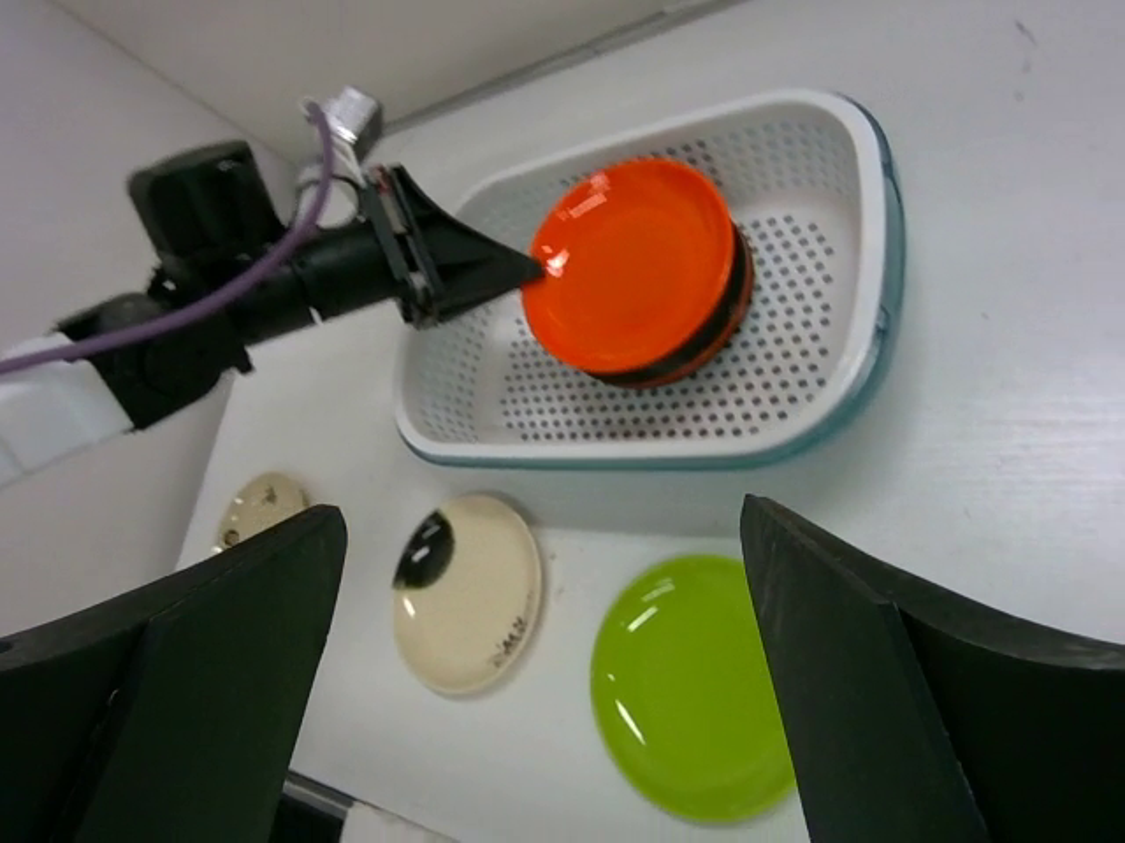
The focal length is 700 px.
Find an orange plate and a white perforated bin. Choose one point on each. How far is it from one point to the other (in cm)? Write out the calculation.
Orange plate: at (635, 246), depth ≈ 47.3 cm
White perforated bin: at (798, 158), depth ≈ 45.9 cm
Gap in the image plane ≈ 12.1 cm
Depth gap = 47.3 − 45.9 = 1.4 cm
Total distance = √(gap in the image plane² + depth gap²) = √(12.1² + 1.4²) = 12.2 cm
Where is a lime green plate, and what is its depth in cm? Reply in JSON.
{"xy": [681, 689], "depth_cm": 42.2}
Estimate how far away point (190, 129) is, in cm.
89.2
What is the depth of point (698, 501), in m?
0.463
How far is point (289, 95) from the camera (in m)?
0.864
